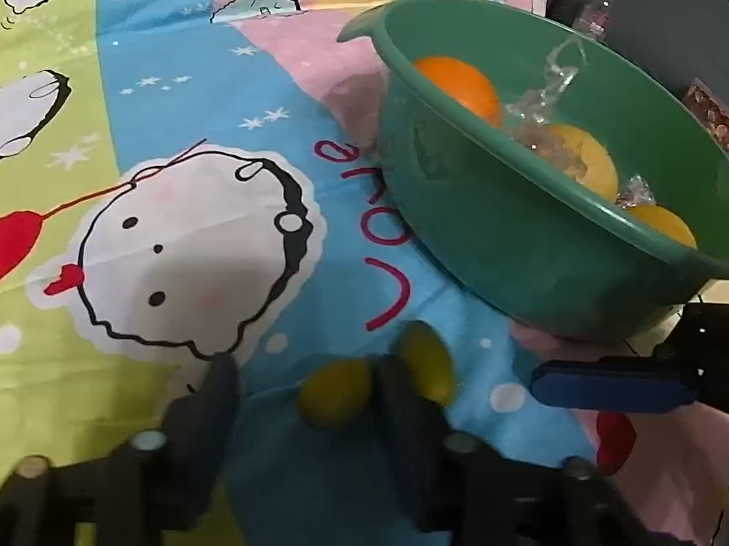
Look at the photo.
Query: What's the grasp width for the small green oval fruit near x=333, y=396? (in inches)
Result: roughly 0.8 in
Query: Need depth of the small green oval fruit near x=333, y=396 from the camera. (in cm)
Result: I'd estimate 10.5 cm.
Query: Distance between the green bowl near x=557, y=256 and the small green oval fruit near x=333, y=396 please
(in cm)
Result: Straight line: 7.7 cm.
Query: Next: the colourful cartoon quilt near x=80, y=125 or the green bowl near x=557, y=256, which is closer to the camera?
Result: The green bowl is nearer.
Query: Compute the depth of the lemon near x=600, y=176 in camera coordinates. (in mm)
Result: Close to 134 mm.
